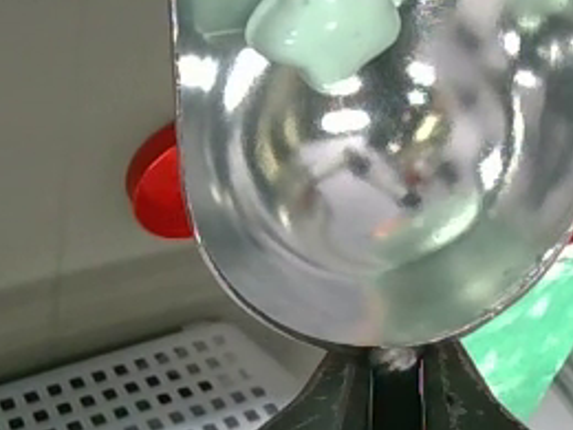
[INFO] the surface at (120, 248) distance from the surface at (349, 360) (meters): 0.293
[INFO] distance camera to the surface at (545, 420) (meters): 0.805
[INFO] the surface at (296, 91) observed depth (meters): 0.125
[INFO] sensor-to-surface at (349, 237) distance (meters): 0.127
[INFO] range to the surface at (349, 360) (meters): 0.121
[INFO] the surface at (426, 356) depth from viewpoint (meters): 0.122
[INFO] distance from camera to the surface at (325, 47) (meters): 0.122
